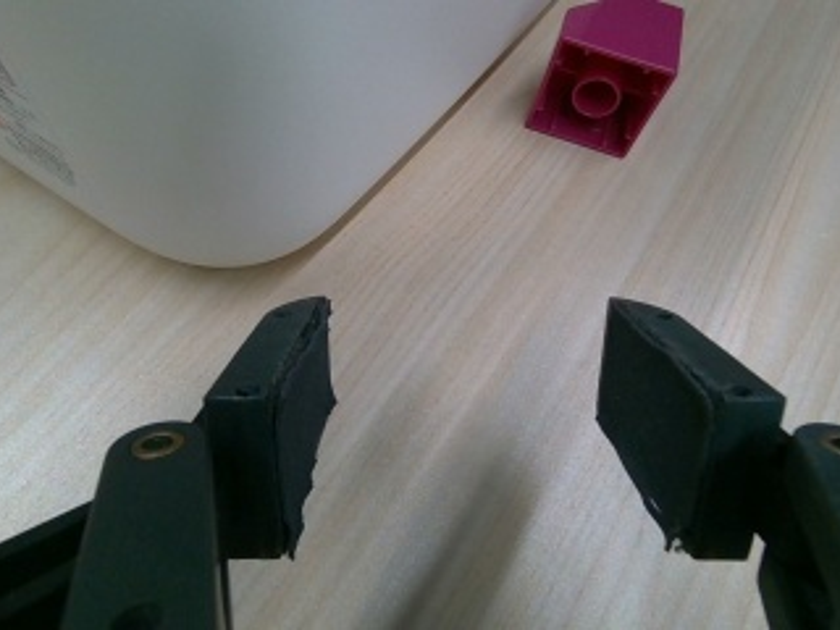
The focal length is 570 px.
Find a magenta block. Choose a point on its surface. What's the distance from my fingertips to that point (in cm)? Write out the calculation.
Where the fingertips would meet: at (468, 353), depth ≈ 11.4 cm
Magenta block: at (615, 59), depth ≈ 14.4 cm
Ahead = object depth - fingertip depth = 14.4 - 11.4 = 3.0 cm
Right of the fingertips ≈ 4.0 cm
Down from the fingertips ≈ -7.3 cm
Total distance = √(ahead² + right² + down²) = √(3.0² + 4.0² + (-7.3)²) = 8.8 cm
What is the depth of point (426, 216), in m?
0.153
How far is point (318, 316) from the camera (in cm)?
9.2
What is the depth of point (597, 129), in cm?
17.1
